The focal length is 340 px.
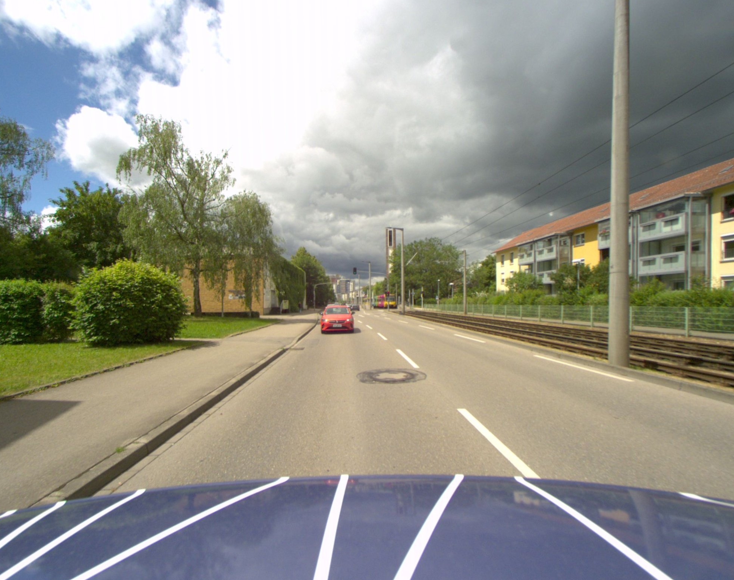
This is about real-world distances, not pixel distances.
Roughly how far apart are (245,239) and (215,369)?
61.0 feet

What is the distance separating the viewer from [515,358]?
9278 mm

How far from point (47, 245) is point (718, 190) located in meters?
44.2

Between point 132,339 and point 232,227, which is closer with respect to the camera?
point 132,339

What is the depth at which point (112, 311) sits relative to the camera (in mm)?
9175

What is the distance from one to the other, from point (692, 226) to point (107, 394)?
1284 inches

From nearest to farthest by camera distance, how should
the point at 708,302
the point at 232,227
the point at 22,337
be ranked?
the point at 22,337, the point at 708,302, the point at 232,227

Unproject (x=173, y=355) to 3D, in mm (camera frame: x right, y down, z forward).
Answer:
(-5644, 1895, 9372)

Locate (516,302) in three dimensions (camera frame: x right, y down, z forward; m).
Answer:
(12.95, 1.18, 30.81)

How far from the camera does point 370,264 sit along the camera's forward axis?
68.2 m

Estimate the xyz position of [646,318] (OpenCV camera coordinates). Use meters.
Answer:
(14.11, 1.48, 18.24)

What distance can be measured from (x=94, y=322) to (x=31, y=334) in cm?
365

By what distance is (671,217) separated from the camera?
25403 mm

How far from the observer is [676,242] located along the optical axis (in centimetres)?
2687

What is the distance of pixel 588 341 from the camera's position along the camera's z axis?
14.0 meters

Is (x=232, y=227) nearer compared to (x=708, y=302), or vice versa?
(x=708, y=302)

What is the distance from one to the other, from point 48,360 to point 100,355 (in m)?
1.10

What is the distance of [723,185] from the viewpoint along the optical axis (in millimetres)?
23186

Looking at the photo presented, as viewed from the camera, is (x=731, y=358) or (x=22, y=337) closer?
(x=731, y=358)

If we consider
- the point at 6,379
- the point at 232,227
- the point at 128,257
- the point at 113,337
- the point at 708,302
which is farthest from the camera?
the point at 128,257

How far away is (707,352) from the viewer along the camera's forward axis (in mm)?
11373

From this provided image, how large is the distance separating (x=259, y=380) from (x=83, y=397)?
10.4ft

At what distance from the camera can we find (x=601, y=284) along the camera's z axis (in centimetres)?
2338
